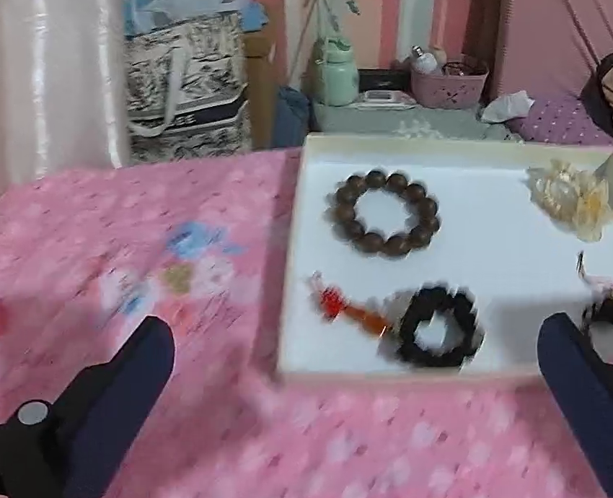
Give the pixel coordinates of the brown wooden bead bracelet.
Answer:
[386, 213]

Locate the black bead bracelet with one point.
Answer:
(440,328)

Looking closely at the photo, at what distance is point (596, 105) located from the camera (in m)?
0.938

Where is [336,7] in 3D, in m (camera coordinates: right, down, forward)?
(0.064, -0.582, 0.968)

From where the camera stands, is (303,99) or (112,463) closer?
(112,463)

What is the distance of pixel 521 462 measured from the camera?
0.768 feet

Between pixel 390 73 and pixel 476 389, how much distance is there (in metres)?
0.992

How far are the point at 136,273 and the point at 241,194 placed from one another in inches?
4.64

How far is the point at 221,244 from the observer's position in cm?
35.7

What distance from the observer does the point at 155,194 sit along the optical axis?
0.404 metres

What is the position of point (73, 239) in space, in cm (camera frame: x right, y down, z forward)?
(-21.1, -0.3, 36.6)

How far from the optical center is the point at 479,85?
1.013 metres

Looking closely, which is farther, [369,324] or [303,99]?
[303,99]

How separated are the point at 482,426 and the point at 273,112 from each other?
919 mm

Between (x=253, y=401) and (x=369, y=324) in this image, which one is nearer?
(x=253, y=401)

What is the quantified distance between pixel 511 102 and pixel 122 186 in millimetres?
899

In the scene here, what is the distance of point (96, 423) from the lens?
7.6 cm

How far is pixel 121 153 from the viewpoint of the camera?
0.560 meters

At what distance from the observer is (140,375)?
0.317 ft
